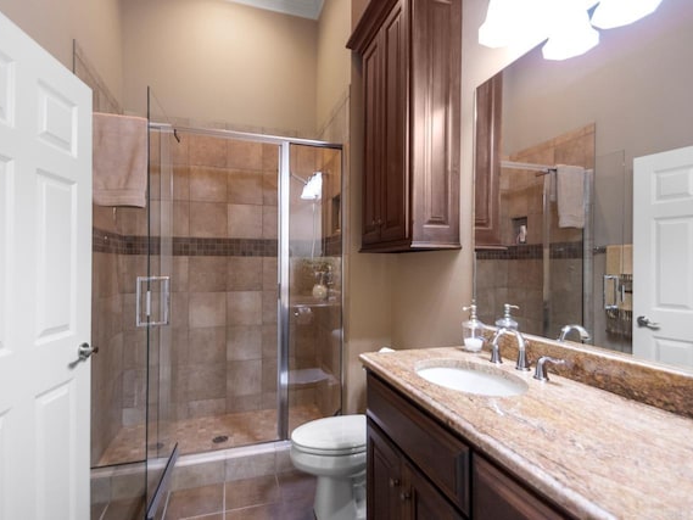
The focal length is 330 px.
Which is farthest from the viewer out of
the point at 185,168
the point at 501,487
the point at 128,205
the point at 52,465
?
the point at 185,168

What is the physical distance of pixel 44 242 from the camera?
1103mm

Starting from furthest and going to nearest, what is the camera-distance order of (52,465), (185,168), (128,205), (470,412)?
(185,168), (128,205), (52,465), (470,412)

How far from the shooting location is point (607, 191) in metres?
0.99

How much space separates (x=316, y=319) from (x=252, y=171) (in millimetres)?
1370

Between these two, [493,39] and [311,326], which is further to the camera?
[311,326]

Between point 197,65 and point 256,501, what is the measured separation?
3191 mm

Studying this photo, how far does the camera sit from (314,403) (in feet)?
8.10

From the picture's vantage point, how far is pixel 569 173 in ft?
3.65

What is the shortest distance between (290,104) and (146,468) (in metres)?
2.85

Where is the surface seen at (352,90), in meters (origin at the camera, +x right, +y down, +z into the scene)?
(0.03, -1.10, 2.14)

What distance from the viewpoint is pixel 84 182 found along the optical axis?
1.33 m

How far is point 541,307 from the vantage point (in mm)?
1231

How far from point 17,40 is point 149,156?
0.67 m

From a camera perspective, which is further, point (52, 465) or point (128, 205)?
point (128, 205)

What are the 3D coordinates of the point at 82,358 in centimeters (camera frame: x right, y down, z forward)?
(-108, 40, 129)

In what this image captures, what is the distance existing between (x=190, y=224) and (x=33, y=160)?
5.33 ft

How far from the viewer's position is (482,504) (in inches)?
28.0

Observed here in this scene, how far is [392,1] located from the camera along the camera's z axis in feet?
5.25

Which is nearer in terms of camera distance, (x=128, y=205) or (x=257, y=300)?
(x=128, y=205)

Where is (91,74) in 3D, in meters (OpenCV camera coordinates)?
(-1.54, -1.12, 1.91)

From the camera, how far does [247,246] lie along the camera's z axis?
283cm

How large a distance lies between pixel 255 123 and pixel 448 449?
9.31 feet
